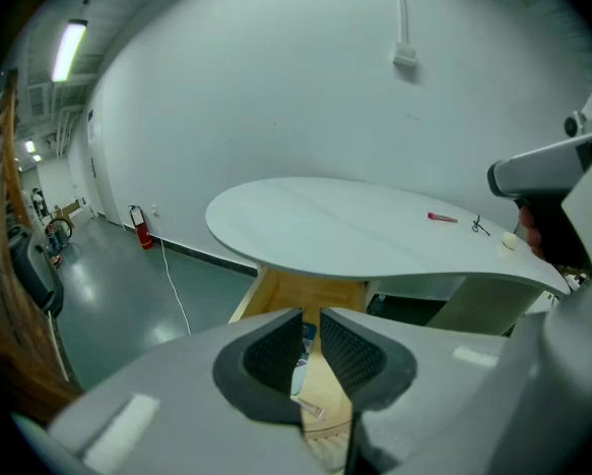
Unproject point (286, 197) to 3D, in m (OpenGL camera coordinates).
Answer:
(-0.022, 0.093, -0.354)

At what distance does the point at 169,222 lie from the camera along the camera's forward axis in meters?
1.11

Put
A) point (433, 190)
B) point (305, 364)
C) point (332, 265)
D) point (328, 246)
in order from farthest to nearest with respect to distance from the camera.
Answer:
point (433, 190), point (305, 364), point (328, 246), point (332, 265)

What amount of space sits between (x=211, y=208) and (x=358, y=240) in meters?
0.28

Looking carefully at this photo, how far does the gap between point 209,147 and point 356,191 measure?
786 mm

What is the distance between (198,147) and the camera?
0.72 metres

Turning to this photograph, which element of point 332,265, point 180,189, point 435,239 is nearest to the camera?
point 332,265

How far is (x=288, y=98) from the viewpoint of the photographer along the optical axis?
0.50 metres

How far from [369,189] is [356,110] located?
334 mm

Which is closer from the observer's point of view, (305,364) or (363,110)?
(305,364)

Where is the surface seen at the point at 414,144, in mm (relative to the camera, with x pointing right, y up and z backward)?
(479, 377, -459)

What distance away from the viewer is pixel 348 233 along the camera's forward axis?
221 millimetres

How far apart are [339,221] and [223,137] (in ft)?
2.50

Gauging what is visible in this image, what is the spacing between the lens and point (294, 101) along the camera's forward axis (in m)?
0.51

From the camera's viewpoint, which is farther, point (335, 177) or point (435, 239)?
point (335, 177)

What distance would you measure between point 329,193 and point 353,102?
0.43m

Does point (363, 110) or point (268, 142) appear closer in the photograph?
point (363, 110)

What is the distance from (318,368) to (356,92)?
864mm

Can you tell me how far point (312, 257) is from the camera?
0.17 metres

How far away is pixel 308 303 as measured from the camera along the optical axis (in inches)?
14.67

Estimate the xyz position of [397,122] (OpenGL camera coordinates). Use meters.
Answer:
(0.395, 0.455, -0.440)

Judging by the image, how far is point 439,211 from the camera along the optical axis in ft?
1.20

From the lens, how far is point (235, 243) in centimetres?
18.8
